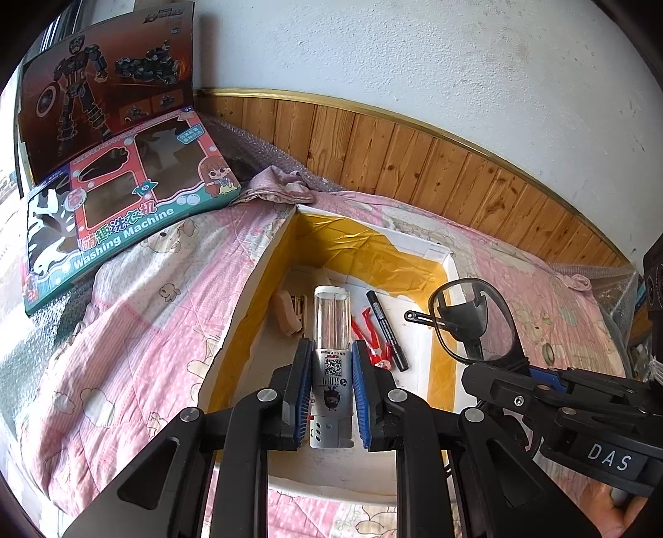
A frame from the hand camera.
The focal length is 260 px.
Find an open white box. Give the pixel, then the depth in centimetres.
(265,265), 27.2 centimetres
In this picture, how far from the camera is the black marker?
35.0 centimetres
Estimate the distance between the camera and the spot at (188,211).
37.7 centimetres
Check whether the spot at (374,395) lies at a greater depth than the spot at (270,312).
No
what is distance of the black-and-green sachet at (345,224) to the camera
I don't see any black-and-green sachet in this image.
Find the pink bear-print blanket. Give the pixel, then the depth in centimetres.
(158,298), 31.2 centimetres
